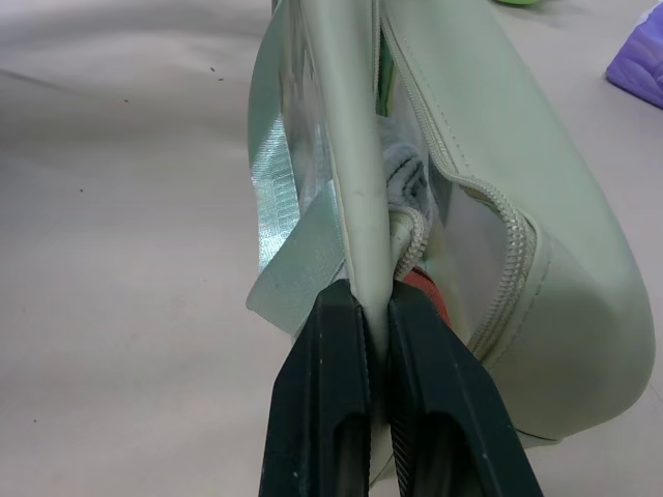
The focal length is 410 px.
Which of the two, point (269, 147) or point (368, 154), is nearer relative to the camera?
point (368, 154)

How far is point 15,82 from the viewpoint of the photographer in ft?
1.086

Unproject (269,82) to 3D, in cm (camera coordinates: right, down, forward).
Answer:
(-2.8, -8.2, 20.3)

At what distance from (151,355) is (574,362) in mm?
197

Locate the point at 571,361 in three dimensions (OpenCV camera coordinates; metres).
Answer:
(0.055, 0.026, 0.090)

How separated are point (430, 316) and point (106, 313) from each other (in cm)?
21.0

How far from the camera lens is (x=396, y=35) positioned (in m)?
0.115

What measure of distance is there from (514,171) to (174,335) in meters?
0.191

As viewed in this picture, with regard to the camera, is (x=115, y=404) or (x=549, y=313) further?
(x=115, y=404)

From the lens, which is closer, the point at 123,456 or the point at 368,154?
the point at 368,154

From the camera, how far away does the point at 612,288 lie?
0.086 metres

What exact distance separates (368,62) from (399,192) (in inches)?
1.27

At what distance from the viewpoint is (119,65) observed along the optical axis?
35.4 cm

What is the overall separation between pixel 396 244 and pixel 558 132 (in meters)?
0.072

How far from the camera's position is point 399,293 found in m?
0.080

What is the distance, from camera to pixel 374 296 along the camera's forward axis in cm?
7.7

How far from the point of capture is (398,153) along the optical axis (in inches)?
4.33

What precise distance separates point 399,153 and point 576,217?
0.045m

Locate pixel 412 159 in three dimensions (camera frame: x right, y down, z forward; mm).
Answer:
(23, -23, 108)

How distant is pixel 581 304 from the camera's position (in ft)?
0.276

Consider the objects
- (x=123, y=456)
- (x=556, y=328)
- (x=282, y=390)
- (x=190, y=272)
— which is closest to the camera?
(x=282, y=390)

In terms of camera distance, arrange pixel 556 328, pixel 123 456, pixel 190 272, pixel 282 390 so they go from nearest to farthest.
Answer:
pixel 282 390 < pixel 556 328 < pixel 123 456 < pixel 190 272

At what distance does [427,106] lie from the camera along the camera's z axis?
107 millimetres
